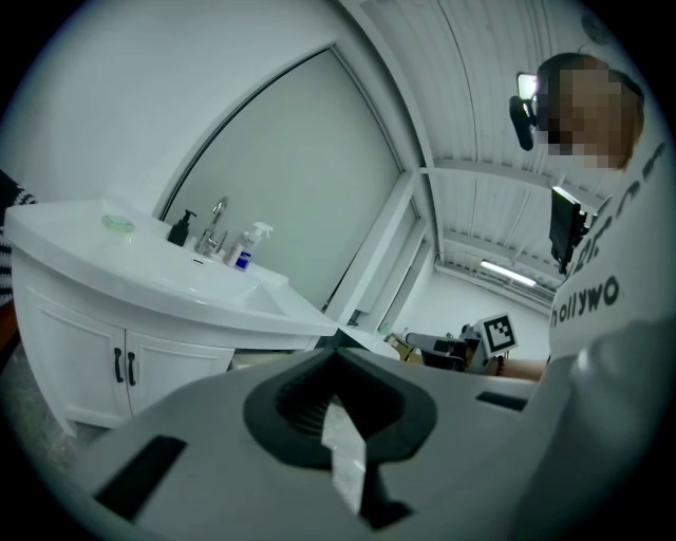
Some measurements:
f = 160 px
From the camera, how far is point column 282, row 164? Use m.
0.882 m
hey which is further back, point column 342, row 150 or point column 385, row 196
Point column 385, row 196
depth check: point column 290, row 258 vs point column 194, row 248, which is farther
Point column 290, row 258
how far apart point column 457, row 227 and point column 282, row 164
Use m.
3.341 m
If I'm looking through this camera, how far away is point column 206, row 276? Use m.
0.547 m
